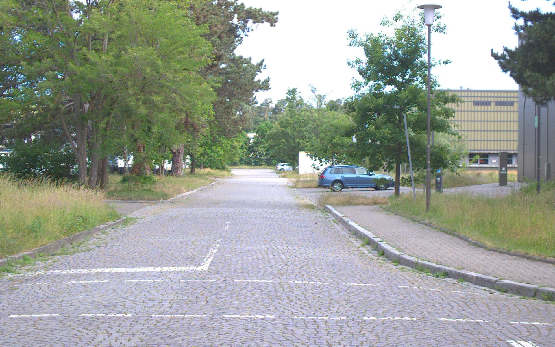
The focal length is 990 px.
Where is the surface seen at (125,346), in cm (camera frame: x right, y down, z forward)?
(-125, 146, 823)

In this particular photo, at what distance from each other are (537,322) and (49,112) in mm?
33068

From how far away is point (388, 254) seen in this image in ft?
58.6

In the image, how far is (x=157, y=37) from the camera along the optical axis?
3898 cm

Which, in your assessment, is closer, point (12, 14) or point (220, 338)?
point (220, 338)

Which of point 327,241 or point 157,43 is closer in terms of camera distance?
point 327,241

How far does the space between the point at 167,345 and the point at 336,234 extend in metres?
14.6

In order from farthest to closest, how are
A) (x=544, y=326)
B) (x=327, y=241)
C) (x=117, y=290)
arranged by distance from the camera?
(x=327, y=241) → (x=117, y=290) → (x=544, y=326)

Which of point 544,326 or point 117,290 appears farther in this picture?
point 117,290

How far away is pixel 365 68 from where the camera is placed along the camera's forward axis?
124 feet

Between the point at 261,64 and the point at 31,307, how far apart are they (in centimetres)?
6880

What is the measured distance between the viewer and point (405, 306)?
11.1 meters

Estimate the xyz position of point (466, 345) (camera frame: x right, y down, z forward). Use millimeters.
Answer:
(1666, 1515, 8633)

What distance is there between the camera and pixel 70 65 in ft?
138

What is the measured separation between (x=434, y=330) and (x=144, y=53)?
1151 inches

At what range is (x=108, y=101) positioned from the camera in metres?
42.2

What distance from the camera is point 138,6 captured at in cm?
3858

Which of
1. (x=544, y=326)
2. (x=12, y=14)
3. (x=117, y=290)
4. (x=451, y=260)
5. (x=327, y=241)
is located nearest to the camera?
(x=544, y=326)

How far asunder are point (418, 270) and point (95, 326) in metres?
7.45

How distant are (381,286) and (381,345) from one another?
14.9 ft

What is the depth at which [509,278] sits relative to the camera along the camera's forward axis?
45.0 feet

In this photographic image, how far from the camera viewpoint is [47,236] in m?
18.3

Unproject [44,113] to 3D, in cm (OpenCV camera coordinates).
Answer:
(-1045, -255, 4476)
